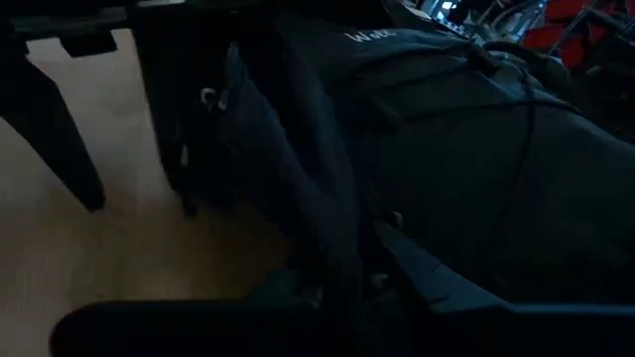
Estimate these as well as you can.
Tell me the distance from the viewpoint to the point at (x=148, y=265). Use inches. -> about 6.6 inches
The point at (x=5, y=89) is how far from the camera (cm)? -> about 12.0 centimetres
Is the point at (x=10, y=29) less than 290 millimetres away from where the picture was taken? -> yes
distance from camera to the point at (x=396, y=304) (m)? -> about 0.075 metres
